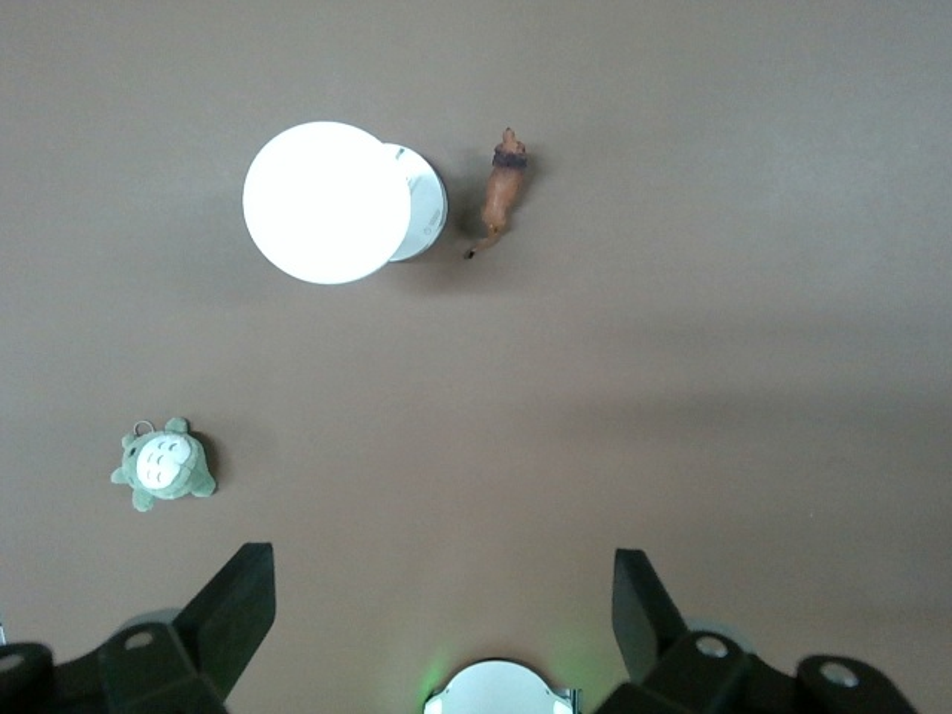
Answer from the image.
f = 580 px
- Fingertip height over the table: 492 mm.
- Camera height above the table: 640 mm.
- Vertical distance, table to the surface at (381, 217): 222 mm.
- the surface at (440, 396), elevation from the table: 0 mm.
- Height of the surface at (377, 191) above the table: 219 mm.
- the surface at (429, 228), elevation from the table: 35 mm.
